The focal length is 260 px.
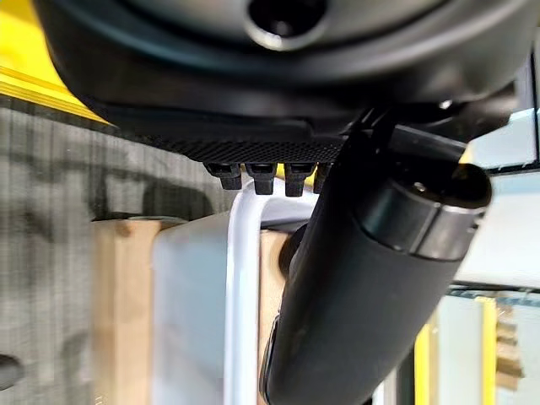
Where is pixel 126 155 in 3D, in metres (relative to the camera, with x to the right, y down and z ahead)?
(-0.394, -0.146, 0.654)

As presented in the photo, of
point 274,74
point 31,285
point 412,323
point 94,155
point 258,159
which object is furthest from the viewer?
point 94,155

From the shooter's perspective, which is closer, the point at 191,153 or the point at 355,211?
the point at 355,211

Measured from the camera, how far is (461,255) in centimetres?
6.2

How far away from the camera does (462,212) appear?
0.178 feet

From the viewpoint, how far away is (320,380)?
0.273 feet

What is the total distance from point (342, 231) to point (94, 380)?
0.799 meters

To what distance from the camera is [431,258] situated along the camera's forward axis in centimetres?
6.0

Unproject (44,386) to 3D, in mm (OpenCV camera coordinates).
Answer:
(-499, 364, 533)

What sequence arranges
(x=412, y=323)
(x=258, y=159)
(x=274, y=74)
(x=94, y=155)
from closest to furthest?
(x=274, y=74) → (x=412, y=323) → (x=258, y=159) → (x=94, y=155)

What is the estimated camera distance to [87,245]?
0.594 metres

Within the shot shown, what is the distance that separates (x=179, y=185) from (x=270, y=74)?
0.773 meters

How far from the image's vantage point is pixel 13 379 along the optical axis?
49.7 cm

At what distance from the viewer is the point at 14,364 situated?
0.500 meters

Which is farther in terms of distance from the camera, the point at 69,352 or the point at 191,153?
the point at 69,352

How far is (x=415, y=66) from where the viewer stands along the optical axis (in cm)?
4.4

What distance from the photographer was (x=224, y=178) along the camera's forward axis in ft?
0.487

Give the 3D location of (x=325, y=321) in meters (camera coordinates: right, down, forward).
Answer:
(0.012, 0.031, 0.074)

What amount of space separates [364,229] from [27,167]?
71.1 cm

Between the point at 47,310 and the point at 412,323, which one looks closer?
the point at 412,323

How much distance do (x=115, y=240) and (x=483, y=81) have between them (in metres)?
0.568

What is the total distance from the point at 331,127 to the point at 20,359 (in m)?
0.764

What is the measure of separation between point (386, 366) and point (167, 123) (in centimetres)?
9.1
